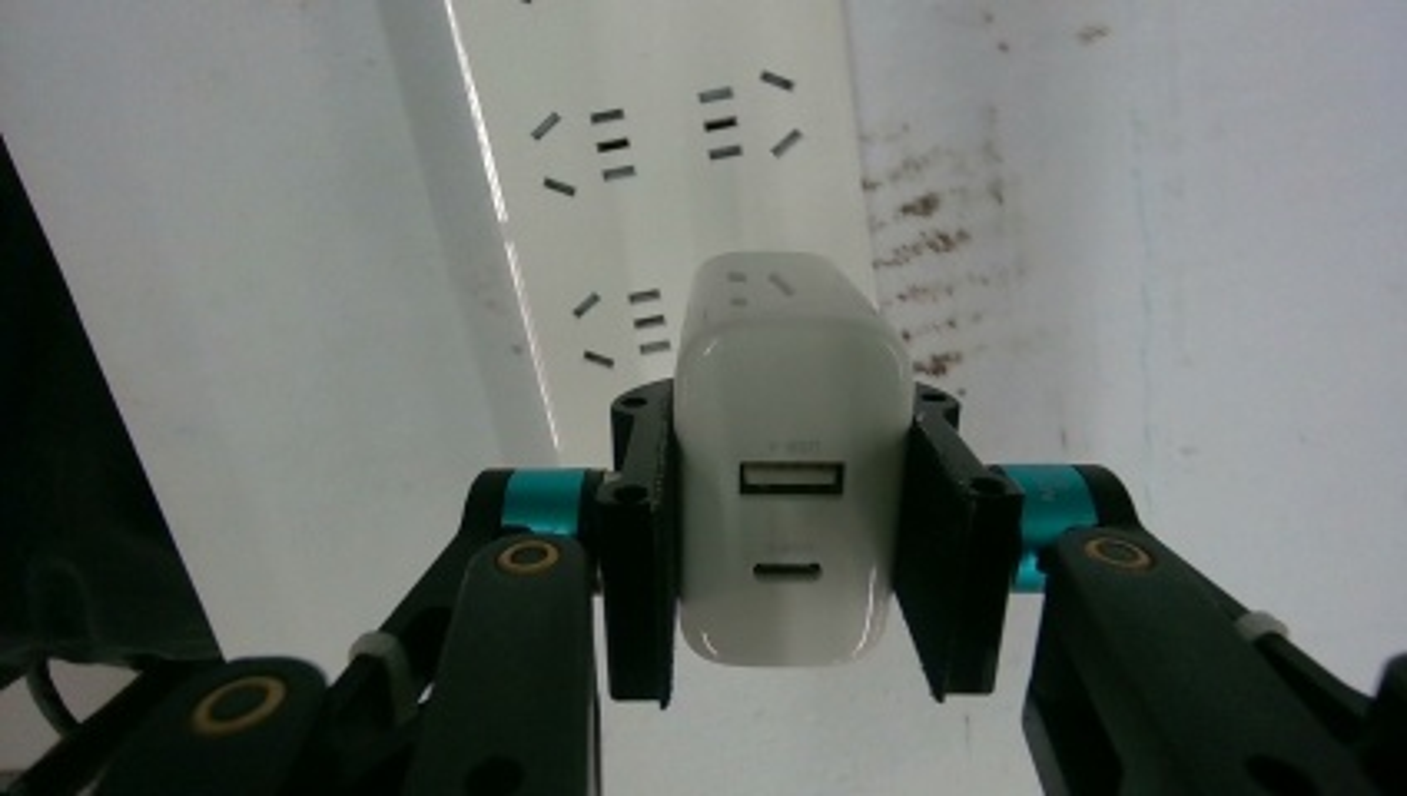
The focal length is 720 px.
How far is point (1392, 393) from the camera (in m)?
0.21
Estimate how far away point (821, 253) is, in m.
0.17
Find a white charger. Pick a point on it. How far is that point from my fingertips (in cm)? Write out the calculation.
Where the fingertips would meet: pixel (759, 439), depth ≈ 11.2 cm
White charger: pixel (791, 456), depth ≈ 9.4 cm
Forward = object depth − fingertip depth = 9.4 − 11.2 = -1.8 cm
Right of the fingertips ≈ 0.3 cm
Down from the fingertips ≈ 0.1 cm
Distance = √(forward² + right² + down²) = √((-1.8)² + 0.3² + 0.1²) = 1.8 cm
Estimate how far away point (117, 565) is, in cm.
25.8
